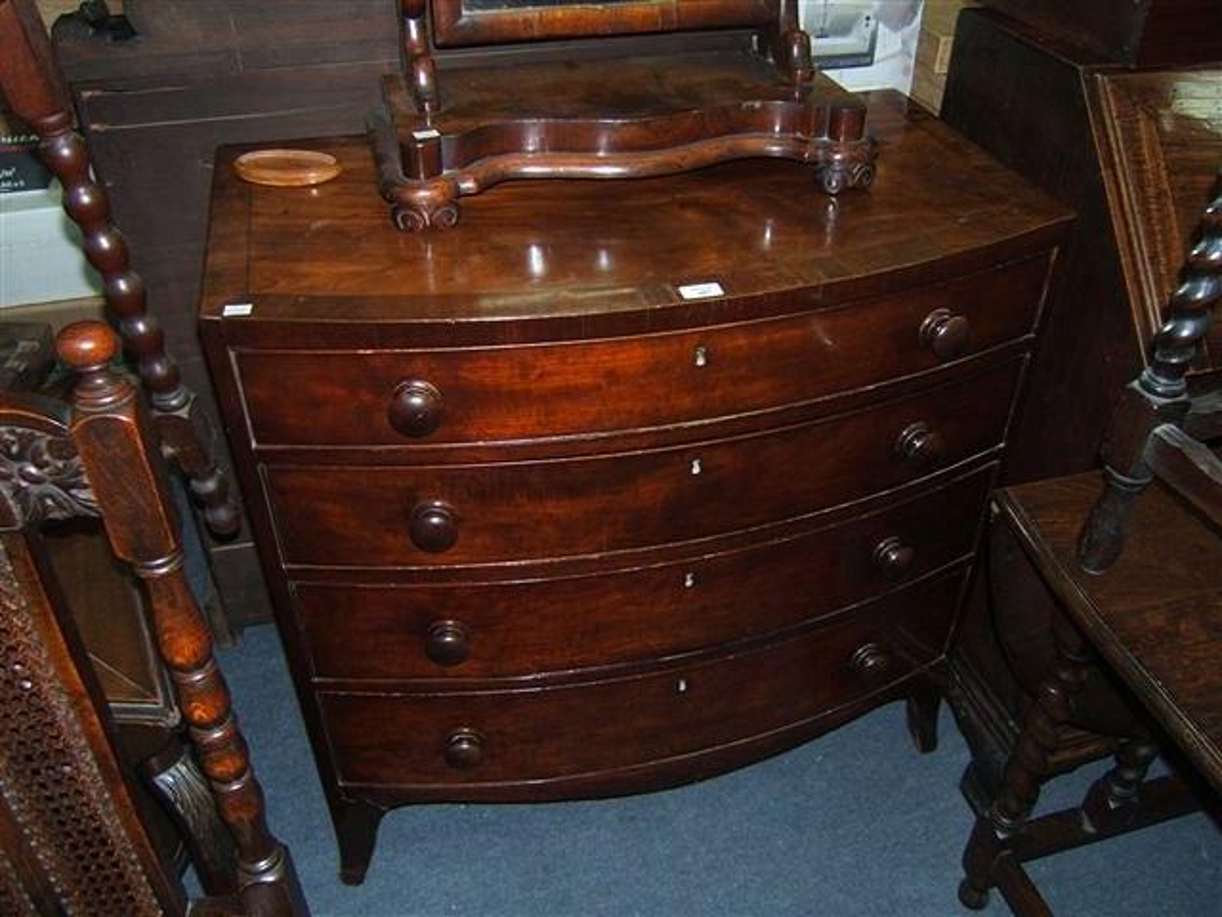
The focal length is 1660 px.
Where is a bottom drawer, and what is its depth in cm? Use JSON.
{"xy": [634, 703], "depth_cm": 226.6}
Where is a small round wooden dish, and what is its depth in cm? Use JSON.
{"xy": [287, 167], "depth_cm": 211.6}
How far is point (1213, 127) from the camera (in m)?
2.175
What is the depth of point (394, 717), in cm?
222.0
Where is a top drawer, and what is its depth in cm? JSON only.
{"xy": [631, 371], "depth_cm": 192.9}
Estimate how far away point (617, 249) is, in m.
1.986
